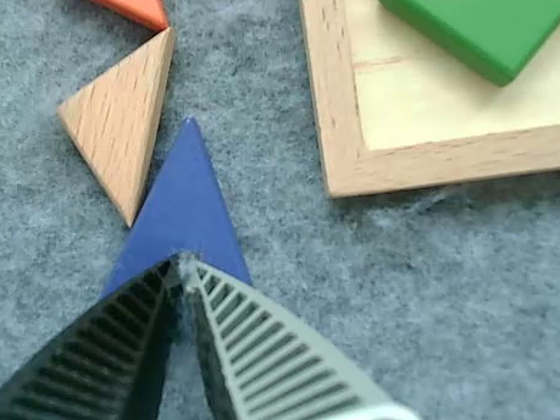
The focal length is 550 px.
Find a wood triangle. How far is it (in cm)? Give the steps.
Position in the image: (123, 122)
Edge pixels: (59, 106), (158, 128)
Apparent span = sqrt((158 - 59)**2 + (128 - 106)**2) = 101 px
Real span ~ 2.4 cm
Distance from the camera = focal length * real span / apparent span = 550 * 2.4 / 101 = 13.1 cm
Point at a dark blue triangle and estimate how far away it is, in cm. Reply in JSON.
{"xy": [183, 208], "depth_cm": 13.0}
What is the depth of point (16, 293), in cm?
14.1
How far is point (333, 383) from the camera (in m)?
0.086
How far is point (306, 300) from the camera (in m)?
0.132
